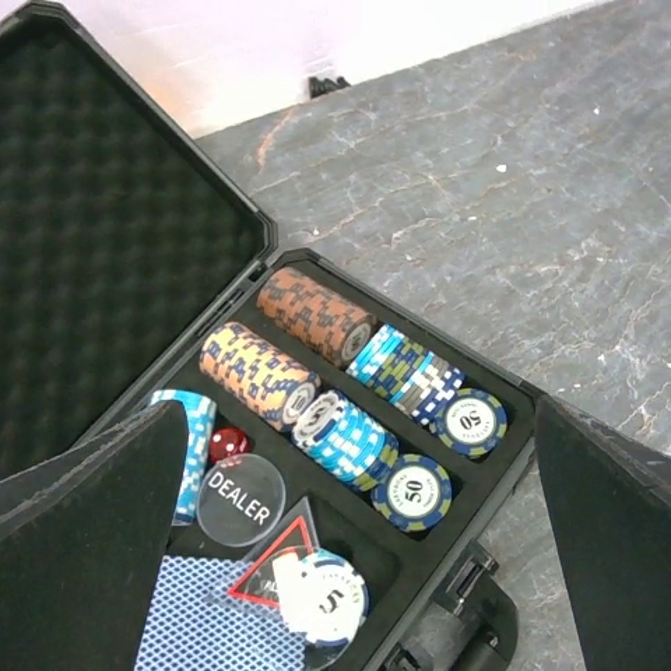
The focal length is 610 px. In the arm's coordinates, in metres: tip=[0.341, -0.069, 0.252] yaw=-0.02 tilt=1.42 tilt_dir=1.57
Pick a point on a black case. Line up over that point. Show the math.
Black case: at (17, 245)
Spot straight below the gripper: (419, 555)
Error right in the picture ≈ -0.231 m
Error up in the picture ≈ 0.177 m
Picture right, in the arm's axes = (cos(yaw), sin(yaw)) = (cos(-0.02), sin(-0.02)) = (1.000, -0.020)
Picture up, in the arm's axes = (-sin(yaw), cos(yaw)) = (0.020, 1.000)
Move = error right × picture right + error up × picture up = -0.231 × (1.000, -0.020) + 0.177 × (0.020, 1.000) = (-0.227, 0.182) m
Goal = tip + move = (0.341, -0.069) + (-0.227, 0.182) = (0.114, 0.113) m
Length of the move = √((-0.227)² + 0.182²) = 0.291 m
Lined up before moving (within 0.02 m)? 0.291 ≥ 0.02, so no
